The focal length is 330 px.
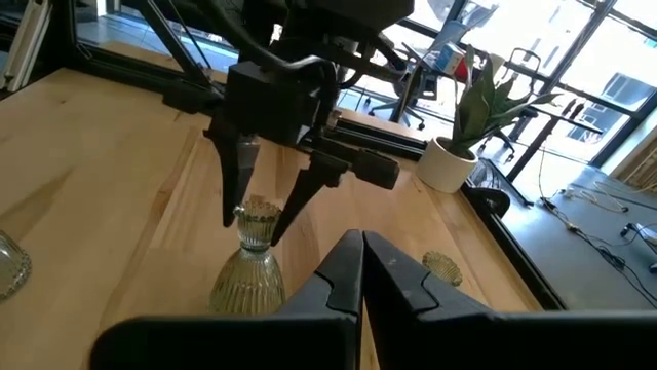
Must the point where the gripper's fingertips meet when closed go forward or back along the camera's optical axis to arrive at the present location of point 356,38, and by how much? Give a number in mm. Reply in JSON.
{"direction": "forward", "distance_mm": 89}

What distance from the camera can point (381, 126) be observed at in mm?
762

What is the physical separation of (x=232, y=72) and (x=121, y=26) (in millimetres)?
3481

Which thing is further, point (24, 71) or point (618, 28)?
point (618, 28)

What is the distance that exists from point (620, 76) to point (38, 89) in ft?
17.914

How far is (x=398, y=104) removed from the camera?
2791 mm

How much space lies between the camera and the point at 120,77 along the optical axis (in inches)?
20.82

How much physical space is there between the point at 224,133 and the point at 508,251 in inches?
18.62

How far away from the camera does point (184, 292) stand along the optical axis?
28.8 cm

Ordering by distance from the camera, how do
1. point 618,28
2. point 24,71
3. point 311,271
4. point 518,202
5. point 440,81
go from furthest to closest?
point 618,28 → point 440,81 → point 518,202 → point 24,71 → point 311,271

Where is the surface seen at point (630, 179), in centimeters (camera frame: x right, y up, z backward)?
(410.1, 7.6, -457.1)

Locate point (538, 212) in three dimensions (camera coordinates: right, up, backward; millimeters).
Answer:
(1787, -241, -2910)

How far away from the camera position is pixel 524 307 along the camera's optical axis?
435 mm

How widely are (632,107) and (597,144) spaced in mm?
577

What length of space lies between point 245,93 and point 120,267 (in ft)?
0.678

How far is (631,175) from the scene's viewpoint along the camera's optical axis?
14.923 feet

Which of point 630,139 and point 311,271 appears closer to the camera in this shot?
point 311,271

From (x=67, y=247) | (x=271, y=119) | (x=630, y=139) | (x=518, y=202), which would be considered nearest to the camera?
(x=271, y=119)

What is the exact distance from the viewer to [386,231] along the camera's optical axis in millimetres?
466

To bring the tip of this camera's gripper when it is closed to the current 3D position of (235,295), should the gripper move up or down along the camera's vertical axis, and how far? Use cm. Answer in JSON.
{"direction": "down", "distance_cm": 6.7}

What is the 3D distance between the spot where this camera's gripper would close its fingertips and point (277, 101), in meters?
0.112

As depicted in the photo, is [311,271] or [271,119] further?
[311,271]

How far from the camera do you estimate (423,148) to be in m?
0.739

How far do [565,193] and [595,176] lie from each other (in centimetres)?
143.9

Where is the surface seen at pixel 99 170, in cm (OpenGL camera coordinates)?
(-26.4, 1.6, -36.7)

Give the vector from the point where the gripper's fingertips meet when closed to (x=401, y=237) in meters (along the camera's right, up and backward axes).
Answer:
(0.083, -0.056, -0.359)

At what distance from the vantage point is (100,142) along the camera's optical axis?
40.4 cm
